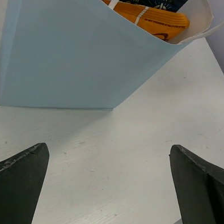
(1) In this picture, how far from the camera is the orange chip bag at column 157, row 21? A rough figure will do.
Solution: about 0.23 m
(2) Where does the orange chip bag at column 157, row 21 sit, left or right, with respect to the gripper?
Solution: right
